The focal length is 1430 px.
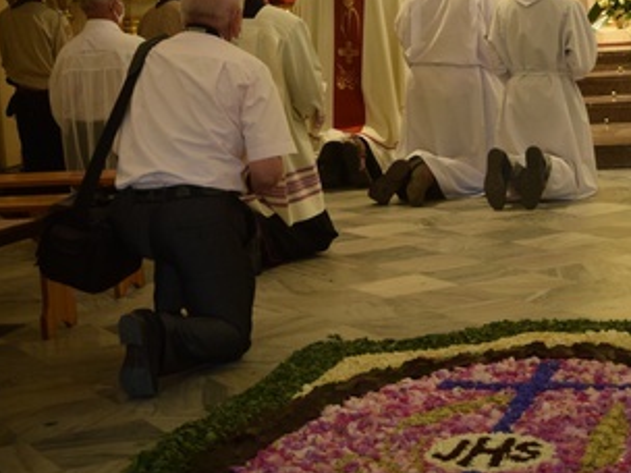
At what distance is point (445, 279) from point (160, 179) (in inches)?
71.6

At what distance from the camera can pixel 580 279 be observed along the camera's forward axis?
20.1 ft

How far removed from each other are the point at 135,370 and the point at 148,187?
0.63 metres

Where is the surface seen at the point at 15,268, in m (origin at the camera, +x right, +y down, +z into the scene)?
(-1.58, 0.17, 7.71)

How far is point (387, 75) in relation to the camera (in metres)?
9.56

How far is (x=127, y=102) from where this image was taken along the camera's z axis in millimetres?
5060

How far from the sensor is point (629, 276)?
6.09 meters

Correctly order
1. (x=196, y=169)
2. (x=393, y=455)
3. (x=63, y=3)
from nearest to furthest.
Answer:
(x=393, y=455), (x=196, y=169), (x=63, y=3)

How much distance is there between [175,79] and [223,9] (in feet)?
1.09

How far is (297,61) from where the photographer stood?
7190 millimetres

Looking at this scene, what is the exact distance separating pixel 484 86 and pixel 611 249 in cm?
234

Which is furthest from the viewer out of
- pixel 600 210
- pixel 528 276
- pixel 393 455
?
pixel 600 210

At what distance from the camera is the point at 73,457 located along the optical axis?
4377 mm

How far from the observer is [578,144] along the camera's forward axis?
8.29 meters

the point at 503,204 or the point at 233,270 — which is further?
the point at 503,204

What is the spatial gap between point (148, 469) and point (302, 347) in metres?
1.33

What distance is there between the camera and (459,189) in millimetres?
8693

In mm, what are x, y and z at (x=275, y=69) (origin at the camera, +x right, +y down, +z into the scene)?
(-213, -880, 7508)

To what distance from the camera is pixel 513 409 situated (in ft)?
14.1

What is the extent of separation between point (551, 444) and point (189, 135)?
5.70 feet

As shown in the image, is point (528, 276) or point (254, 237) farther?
point (528, 276)

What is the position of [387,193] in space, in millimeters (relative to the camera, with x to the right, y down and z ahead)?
(433, -257, 8599)

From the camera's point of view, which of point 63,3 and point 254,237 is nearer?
point 254,237
